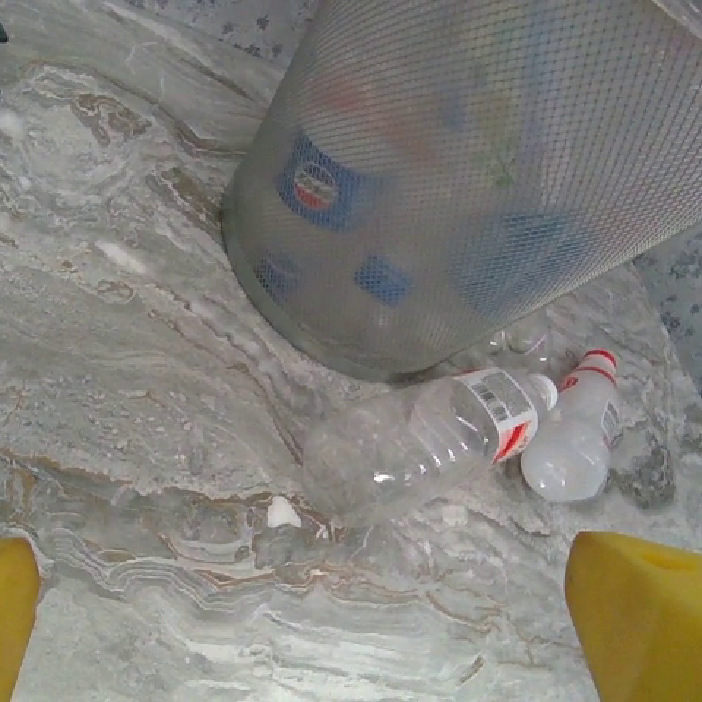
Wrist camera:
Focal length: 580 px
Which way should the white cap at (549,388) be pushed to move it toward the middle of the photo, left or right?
left
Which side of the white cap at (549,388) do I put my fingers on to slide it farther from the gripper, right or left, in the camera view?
left
